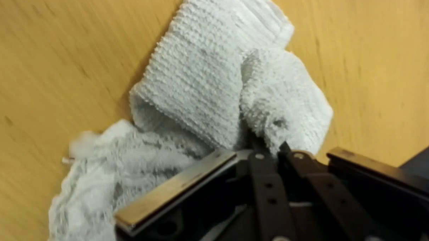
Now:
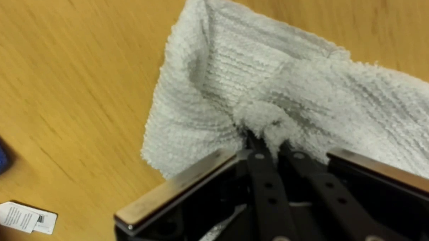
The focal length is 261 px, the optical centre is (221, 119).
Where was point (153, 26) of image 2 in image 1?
out of view
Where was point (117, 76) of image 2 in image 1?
out of view
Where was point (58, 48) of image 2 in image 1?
out of view
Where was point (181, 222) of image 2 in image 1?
on the gripper
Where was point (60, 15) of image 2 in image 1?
out of view
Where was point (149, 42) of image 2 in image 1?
out of view
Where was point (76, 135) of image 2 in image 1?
out of view
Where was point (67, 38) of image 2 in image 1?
out of view
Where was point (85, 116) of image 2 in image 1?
out of view
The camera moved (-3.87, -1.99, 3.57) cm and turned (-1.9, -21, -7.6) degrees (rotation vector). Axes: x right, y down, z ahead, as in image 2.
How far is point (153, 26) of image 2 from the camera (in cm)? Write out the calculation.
Same point in image 1: out of view, so can't triangulate
Estimated depth ≈ 14.8 cm
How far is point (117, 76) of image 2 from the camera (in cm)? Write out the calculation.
Same point in image 1: out of view, so can't triangulate
Estimated depth ≈ 16.4 cm
